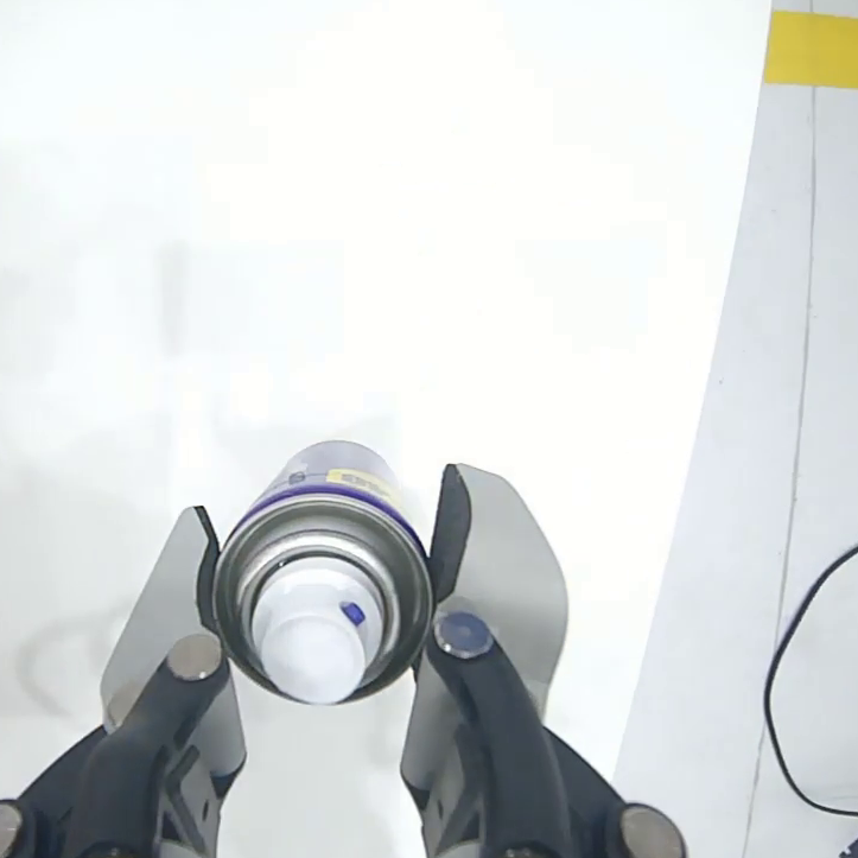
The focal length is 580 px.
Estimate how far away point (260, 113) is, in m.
0.200
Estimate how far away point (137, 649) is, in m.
0.095
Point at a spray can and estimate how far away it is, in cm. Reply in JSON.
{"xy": [323, 584], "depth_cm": 9.2}
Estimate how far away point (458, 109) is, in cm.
19.7
